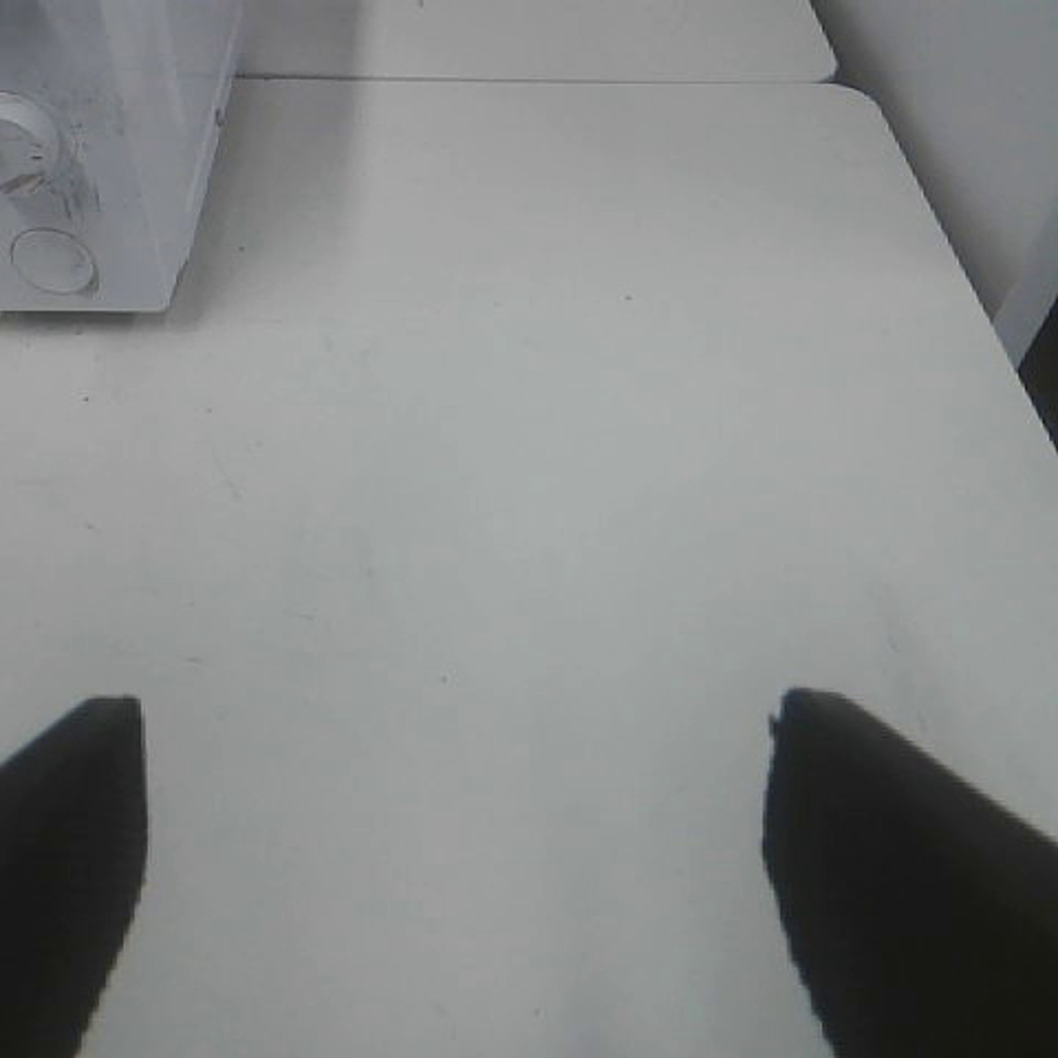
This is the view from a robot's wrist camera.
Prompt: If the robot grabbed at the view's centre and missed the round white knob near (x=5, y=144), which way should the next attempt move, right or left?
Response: left

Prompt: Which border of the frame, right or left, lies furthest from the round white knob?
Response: right

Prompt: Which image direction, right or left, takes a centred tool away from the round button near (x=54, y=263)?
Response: right

